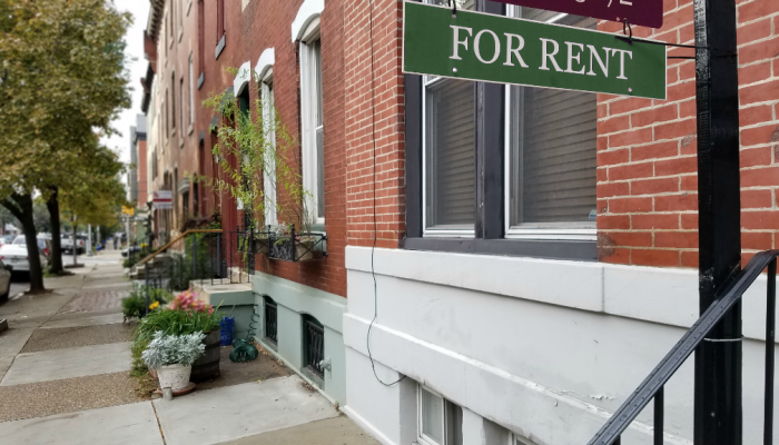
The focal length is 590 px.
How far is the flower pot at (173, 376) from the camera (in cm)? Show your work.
Edges: (155, 370), (191, 370)
True size: about 37.2 cm
Apparent size = 191 - 155 = 36 px
Distance from the camera = focal length * true size / apparent size = 590 * 37.2 / 36 = 609.7 cm
